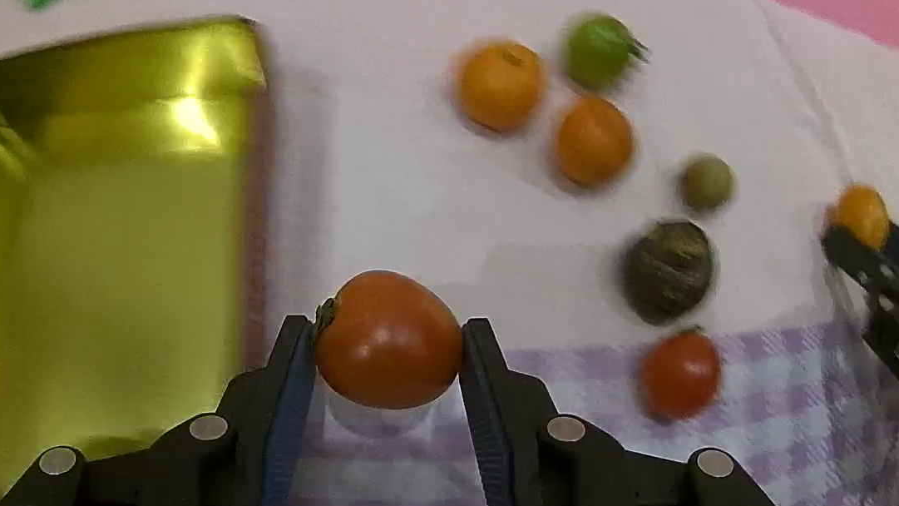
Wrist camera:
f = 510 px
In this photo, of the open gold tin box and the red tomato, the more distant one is the open gold tin box.
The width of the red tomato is 3.2 cm.
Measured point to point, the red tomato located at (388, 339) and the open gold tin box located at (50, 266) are 16.5 cm apart.
